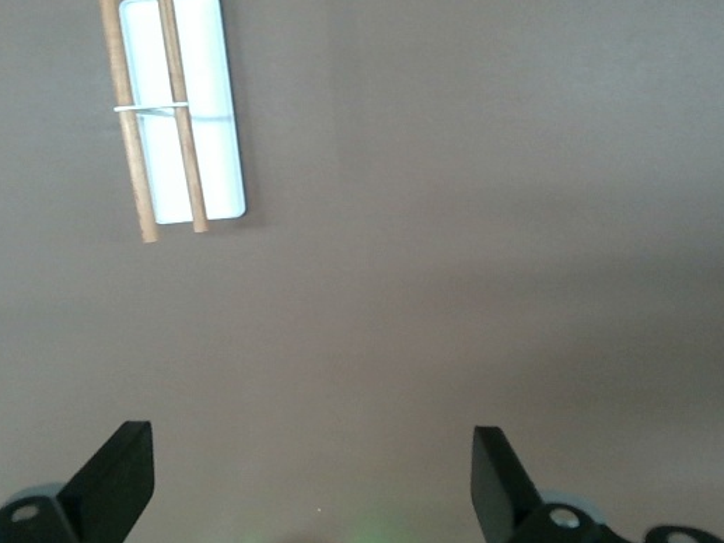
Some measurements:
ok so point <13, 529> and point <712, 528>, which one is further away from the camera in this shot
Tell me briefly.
I think point <712, 528>.
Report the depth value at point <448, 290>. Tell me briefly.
Estimated at 638 mm.
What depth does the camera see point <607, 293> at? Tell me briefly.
640 mm or so.
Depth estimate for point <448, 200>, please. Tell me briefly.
Point <448, 200> sits about 613 mm away.
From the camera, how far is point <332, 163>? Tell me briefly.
Maybe 603 mm.
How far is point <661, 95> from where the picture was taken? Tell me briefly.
Somewhere near 588 mm.
